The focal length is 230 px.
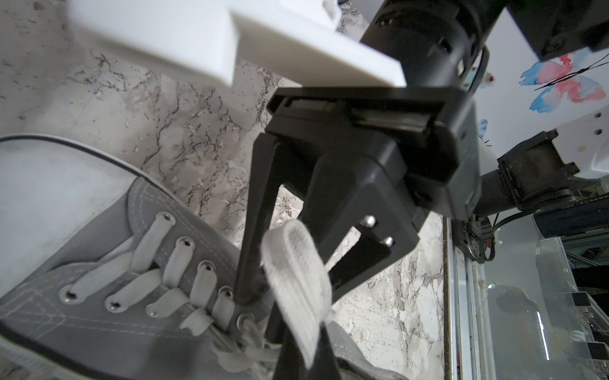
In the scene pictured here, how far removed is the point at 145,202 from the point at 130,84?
0.115m

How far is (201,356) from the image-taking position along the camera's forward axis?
0.387ft

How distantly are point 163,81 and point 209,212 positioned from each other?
0.366 ft

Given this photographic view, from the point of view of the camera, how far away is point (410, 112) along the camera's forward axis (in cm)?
7.6

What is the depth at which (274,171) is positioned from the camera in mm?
100

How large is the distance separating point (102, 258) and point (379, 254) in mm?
123

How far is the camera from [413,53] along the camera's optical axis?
9.5 centimetres

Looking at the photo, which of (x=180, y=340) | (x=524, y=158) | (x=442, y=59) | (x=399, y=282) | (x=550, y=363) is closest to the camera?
(x=442, y=59)

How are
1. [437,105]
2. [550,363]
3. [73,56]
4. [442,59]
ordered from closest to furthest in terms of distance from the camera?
1. [437,105]
2. [442,59]
3. [73,56]
4. [550,363]

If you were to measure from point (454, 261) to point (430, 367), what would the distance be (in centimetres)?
14.6

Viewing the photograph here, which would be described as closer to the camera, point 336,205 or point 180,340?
point 336,205

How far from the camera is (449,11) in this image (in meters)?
0.097

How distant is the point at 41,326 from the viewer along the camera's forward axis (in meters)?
0.092

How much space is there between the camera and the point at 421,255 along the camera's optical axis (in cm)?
30.1

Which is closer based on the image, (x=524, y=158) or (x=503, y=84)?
(x=524, y=158)

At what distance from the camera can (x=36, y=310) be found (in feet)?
0.300

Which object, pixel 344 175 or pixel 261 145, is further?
pixel 261 145

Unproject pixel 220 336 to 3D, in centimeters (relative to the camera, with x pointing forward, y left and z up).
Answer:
(10.8, 4.0, -6.6)

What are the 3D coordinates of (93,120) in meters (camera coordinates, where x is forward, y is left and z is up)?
(0.158, 0.142, 0.044)

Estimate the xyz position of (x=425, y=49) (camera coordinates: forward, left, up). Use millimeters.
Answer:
(94, -48, 51)

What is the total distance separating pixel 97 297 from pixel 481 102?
752 millimetres

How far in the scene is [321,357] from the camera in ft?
0.225

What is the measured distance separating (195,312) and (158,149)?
0.119m
